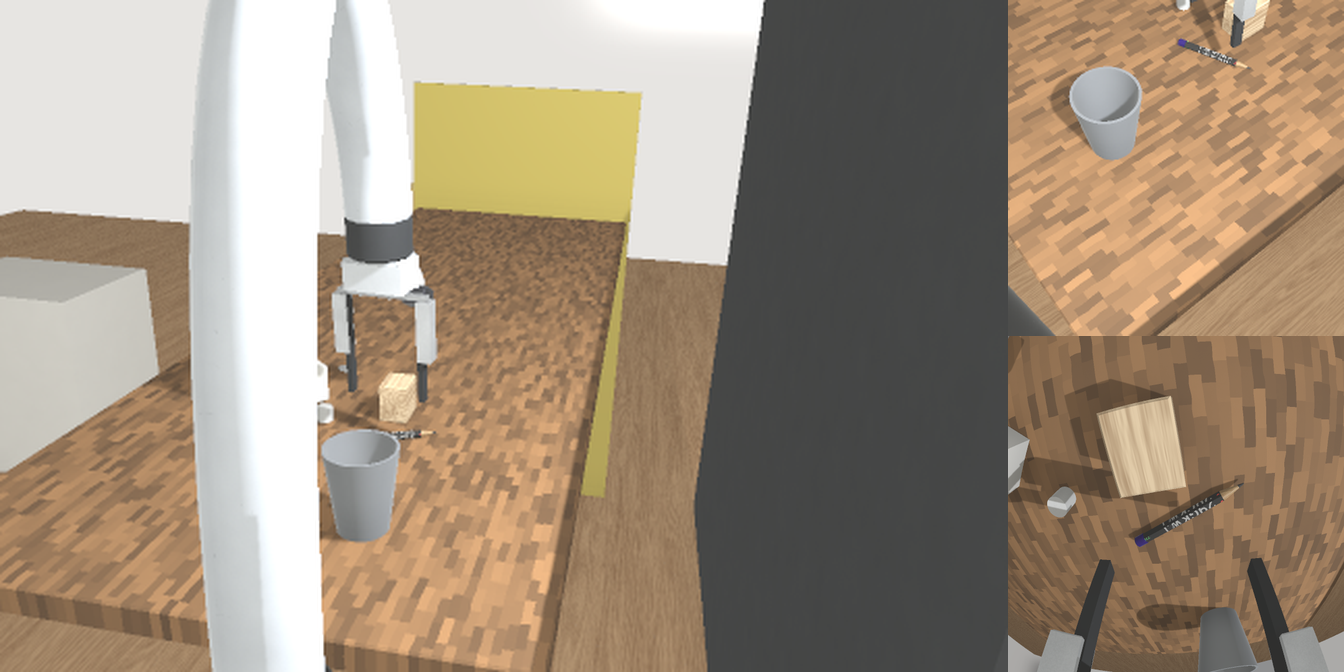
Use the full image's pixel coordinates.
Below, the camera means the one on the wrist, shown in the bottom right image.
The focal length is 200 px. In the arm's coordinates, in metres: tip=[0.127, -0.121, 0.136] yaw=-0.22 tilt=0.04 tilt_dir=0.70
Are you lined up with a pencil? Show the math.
Pencil: at (1186, 515)
Spot straight below the gripper: (1179, 521)
Error right in the image ≈ 0.005 m
Error up in the image ≈ 0.004 m
Image right, in the arm's axes = (cos(yaw), sin(yaw)) = (cos(-0.22), sin(-0.22)) = (0.976, -0.218)
Image up, in the arm's axes = (-sin(yaw), cos(yaw)) = (0.218, 0.976)
Move = error right · image right + error up · image up = 0.005 · (0.976, -0.218) + 0.004 · (0.218, 0.976) = (0.006, 0.003) m
New position = tip + move = (0.127, -0.121) + (0.006, 0.003) = (0.133, -0.118) m
Length of the move = √(0.006² + 0.003²) = 0.007 m
Lined up (within 0.02 m)? 0.007 < 0.02, so yes
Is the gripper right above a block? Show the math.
Block: at (1143, 446)
Spot straight below the gripper: (1179, 521)
Error right in the image ≈ -0.017 m
Error up in the image ≈ 0.066 m
Image right, in the arm's axes = (cos(yaw), sin(yaw)) = (cos(-0.22), sin(-0.22)) = (0.976, -0.218)
Image up, in the arm's axes = (-sin(yaw), cos(yaw)) = (0.218, 0.976)
Move = error right · image right + error up · image up = -0.017 · (0.976, -0.218) + 0.066 · (0.218, 0.976) = (-0.002, 0.068) m
New position = tip + move = (0.127, -0.121) + (-0.002, 0.068) = (0.125, -0.053) m
Length of the move = √((-0.002)² + 0.068²) = 0.068 m
Lined up (within 0.02 m)? 0.068 ≥ 0.02, so no
